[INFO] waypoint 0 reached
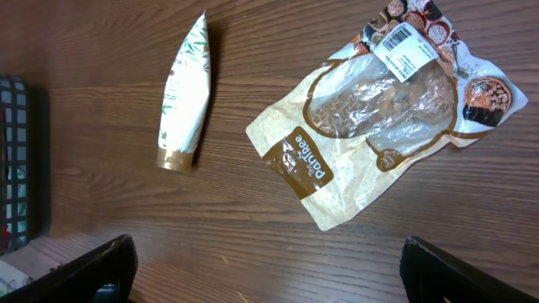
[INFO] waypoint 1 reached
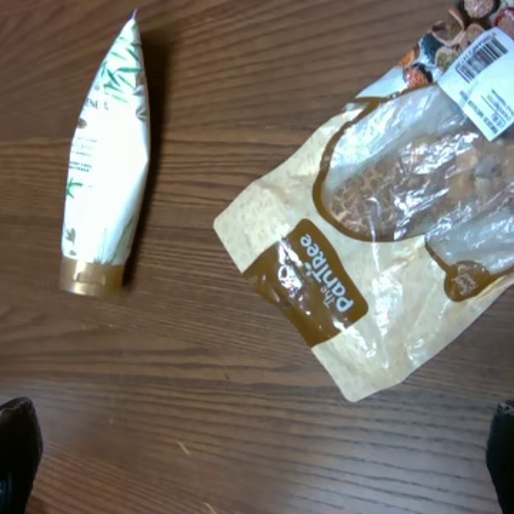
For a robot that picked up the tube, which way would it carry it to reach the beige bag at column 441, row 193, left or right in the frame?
Right.
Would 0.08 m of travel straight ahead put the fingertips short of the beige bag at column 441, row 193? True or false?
True.
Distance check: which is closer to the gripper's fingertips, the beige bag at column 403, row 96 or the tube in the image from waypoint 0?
The beige bag.
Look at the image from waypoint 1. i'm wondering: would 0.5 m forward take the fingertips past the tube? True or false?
True.
